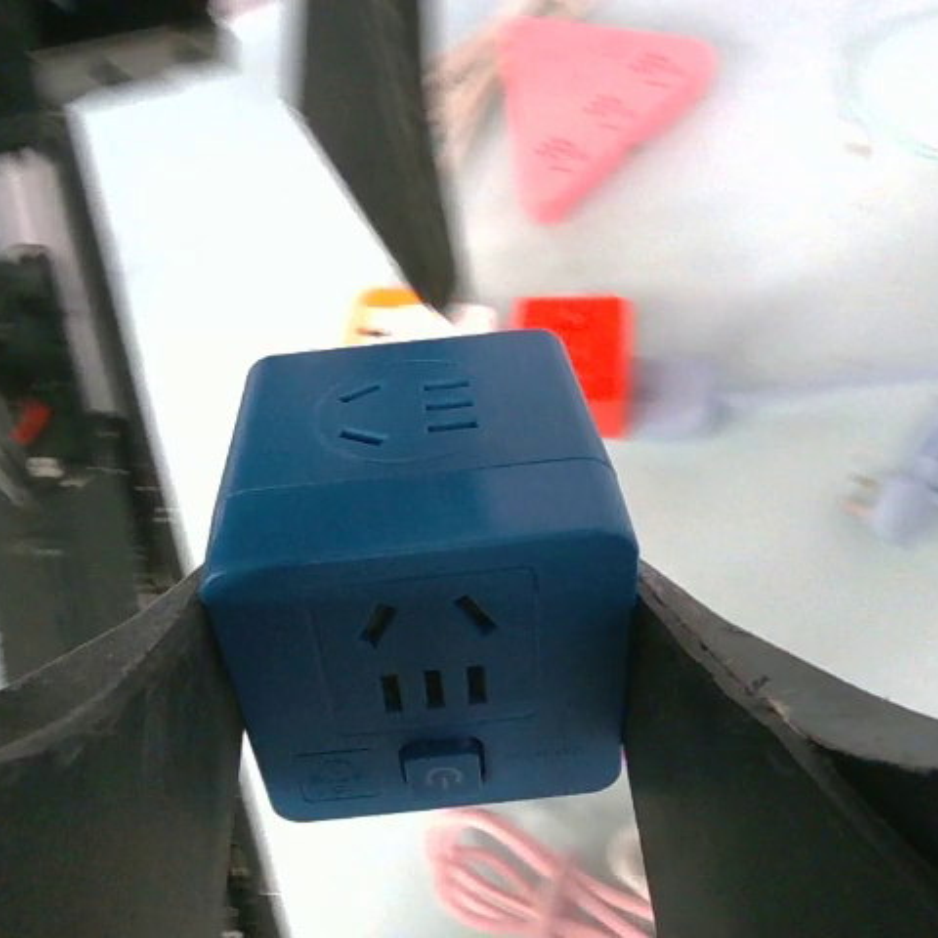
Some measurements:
Rejecting the object shown higher in the frame, which of the pink triangular socket or the blue cube socket adapter would be chosen?
The blue cube socket adapter.
To crop away whatever lies beyond the blue cube socket adapter, on the side opposite the pink triangular socket, which edge of the image would you trim, left or right?
Left.
If this photo were rotated a quarter turn counterclockwise, would the blue cube socket adapter end up above or below the pink triangular socket?
Below.
